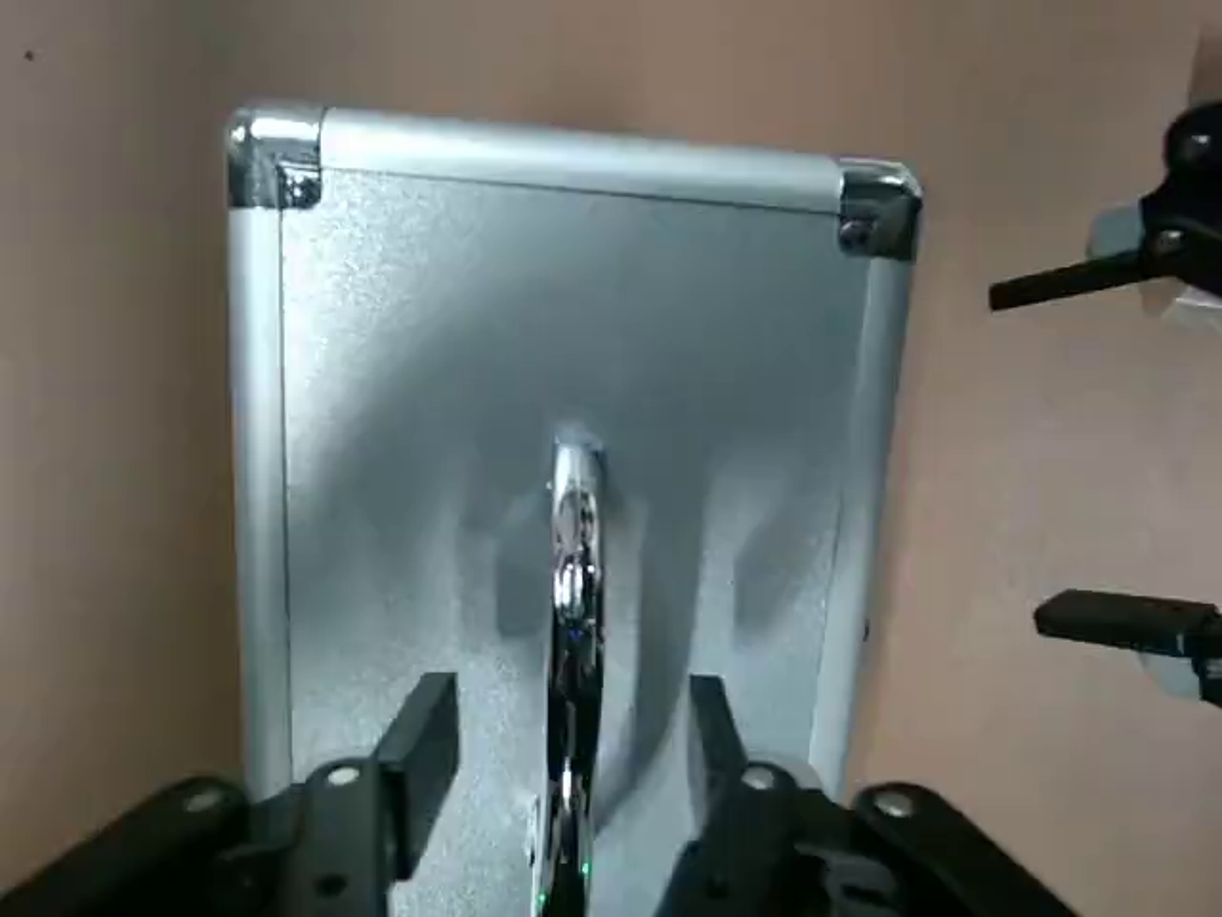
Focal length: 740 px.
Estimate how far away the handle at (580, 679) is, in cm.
14.0
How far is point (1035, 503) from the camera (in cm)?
35.3
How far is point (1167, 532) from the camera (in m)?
0.36
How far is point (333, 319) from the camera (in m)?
0.15
